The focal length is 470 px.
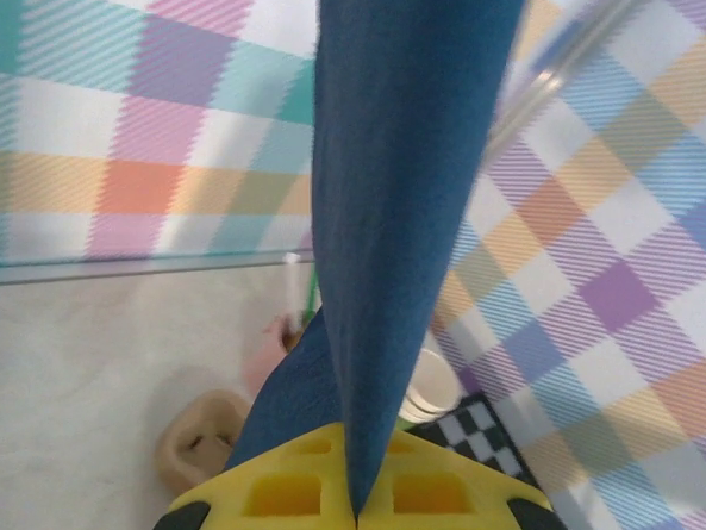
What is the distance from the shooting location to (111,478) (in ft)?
1.566

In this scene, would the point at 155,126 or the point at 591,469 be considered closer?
the point at 155,126

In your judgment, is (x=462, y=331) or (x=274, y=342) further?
(x=462, y=331)

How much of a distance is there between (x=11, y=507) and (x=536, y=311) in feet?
2.515

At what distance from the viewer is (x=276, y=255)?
0.825 m

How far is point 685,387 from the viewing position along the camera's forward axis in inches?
26.24

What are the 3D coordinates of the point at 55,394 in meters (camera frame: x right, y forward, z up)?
(-0.322, 0.497, -0.140)

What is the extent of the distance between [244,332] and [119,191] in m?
0.253

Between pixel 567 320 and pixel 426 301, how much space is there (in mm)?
810

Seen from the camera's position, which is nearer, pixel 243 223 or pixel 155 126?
pixel 155 126

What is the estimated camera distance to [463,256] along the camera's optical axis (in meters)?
0.926

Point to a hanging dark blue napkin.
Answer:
(394, 223)

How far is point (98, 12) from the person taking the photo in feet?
1.289

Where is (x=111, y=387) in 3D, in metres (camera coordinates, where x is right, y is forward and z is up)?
(-0.278, 0.532, -0.141)

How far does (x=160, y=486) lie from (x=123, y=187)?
0.344 m

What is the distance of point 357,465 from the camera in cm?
7.0

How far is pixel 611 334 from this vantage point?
28.95 inches

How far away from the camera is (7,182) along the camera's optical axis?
1.577 ft
